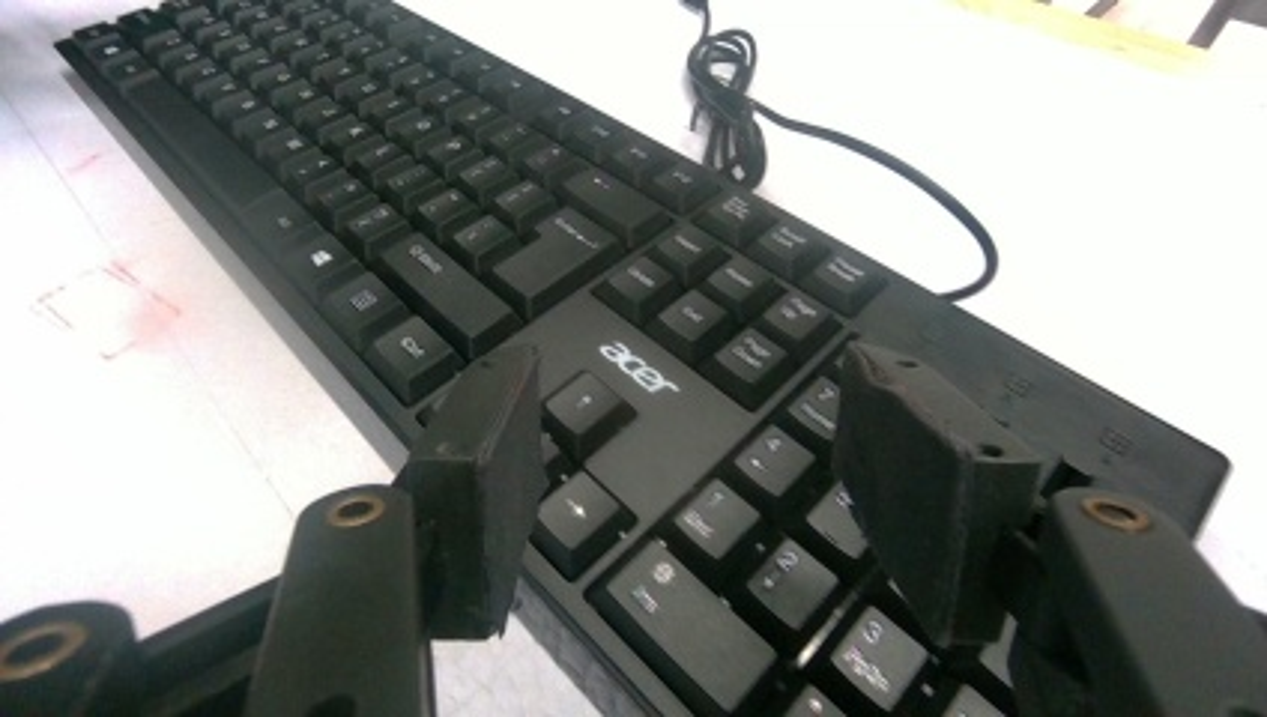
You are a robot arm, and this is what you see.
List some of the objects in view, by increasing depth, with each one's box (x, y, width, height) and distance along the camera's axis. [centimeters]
black keyboard: [57, 0, 1171, 714], 20.3 cm
black coiled cable: [687, 0, 311, 302], 29.6 cm

